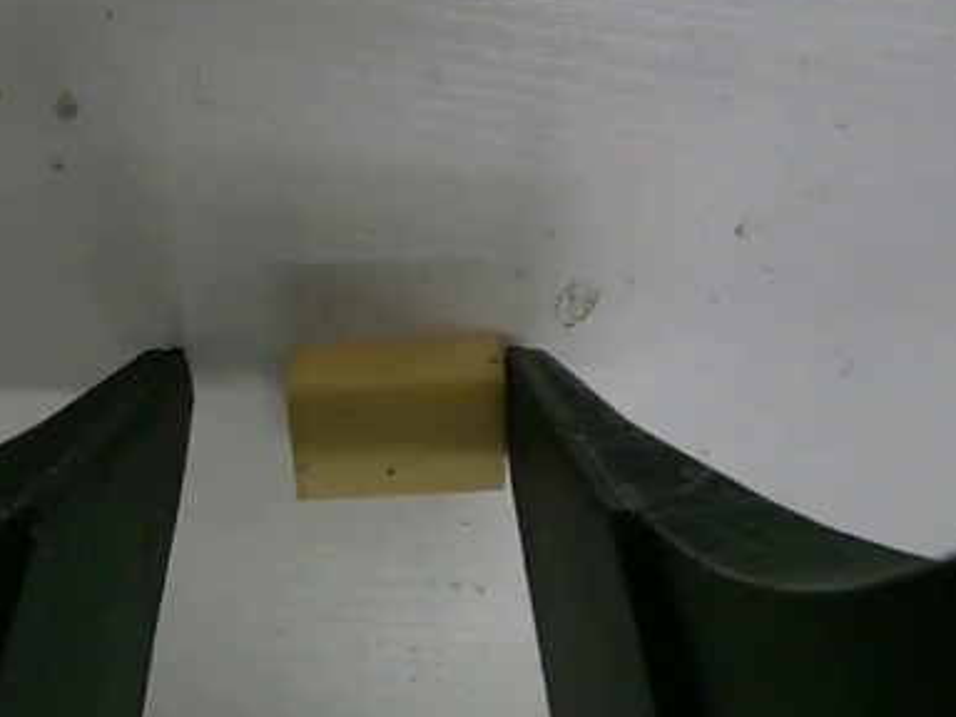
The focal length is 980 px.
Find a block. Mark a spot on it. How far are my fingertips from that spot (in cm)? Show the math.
Where the fingertips would meet: at (344, 364), depth ≈ 14.9 cm
Block: at (394, 417), depth ≈ 14.3 cm
Forward = object depth - fingertip depth = 14.3 - 14.9 = -0.6 cm
Right of the fingertips ≈ 0.8 cm
Down from the fingertips ≈ 0.7 cm
Straight-line distance = sqrt(forward^2 + right^2 + down^2) = sqrt((-0.6)^2 + 0.8^2 + 0.7^2) = 1.2 cm
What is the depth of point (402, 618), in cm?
17.9
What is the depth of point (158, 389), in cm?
12.6
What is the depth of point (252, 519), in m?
0.17
